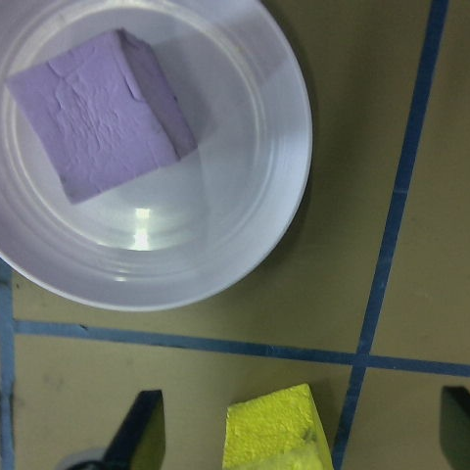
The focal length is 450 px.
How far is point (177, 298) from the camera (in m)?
0.27
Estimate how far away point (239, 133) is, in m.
0.26
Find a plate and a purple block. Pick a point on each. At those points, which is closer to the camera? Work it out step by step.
Plate: at (192, 264), depth ~ 28.0 cm
Purple block: at (99, 113), depth ~ 20.1 cm
Comparison: 20.1 < 28.0
Closer to the camera: purple block
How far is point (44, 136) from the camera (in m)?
0.20
